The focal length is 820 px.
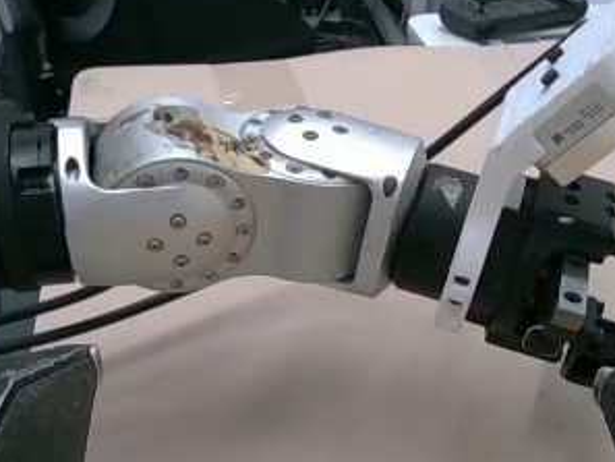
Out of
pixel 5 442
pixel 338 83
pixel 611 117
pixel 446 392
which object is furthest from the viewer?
pixel 338 83

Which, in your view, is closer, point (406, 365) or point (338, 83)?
point (406, 365)

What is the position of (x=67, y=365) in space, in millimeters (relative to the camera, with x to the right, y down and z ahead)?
(-27, 15, 92)

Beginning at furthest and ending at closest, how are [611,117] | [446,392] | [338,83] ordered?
[338,83]
[446,392]
[611,117]

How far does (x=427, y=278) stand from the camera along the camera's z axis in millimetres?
286

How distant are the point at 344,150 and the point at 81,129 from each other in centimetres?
8.6

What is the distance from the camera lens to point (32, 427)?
0.250ft

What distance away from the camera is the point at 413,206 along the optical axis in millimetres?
284

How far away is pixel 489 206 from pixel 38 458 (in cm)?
20.7

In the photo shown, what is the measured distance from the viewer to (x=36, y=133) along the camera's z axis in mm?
270

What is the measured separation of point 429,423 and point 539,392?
0.051 metres

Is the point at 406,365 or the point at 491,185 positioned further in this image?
the point at 406,365

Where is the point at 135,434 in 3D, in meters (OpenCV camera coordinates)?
(-0.069, 0.081, 0.321)

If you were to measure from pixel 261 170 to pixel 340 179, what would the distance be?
26 millimetres

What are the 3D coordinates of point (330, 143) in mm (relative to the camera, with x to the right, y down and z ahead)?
(7, -28, 277)

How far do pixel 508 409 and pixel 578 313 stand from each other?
8.8cm

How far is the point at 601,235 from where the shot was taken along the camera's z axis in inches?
10.53

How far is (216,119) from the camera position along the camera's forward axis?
0.278m

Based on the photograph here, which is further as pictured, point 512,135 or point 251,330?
point 251,330

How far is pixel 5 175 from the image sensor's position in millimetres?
259

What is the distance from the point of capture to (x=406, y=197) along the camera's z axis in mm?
279

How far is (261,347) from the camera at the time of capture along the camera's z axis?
36.4 cm

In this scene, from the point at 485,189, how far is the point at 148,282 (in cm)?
11.6
